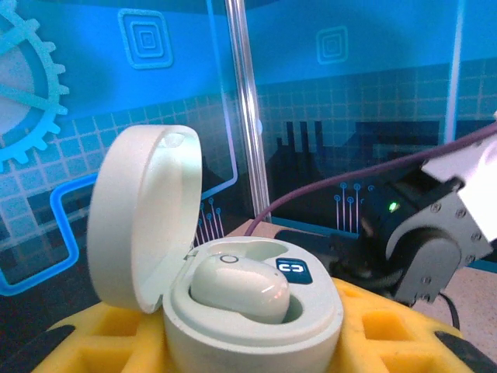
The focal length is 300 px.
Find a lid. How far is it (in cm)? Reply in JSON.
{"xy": [144, 157], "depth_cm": 5.0}
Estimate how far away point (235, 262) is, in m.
0.06
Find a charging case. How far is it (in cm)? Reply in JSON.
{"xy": [144, 259], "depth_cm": 6.5}
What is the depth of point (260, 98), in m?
0.86
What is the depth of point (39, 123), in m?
0.51
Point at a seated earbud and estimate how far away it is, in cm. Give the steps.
Pixel: (247, 287)
Edges: (194, 271), (288, 301)
Size in pixels = sqrt((288 - 194)^2 + (301 - 271)^2) = 99 px
Actual size ≈ 2.0 cm
Distance from the camera = focal length * actual size / size in pixels = 300 * 2.0 / 99 = 6.1 cm
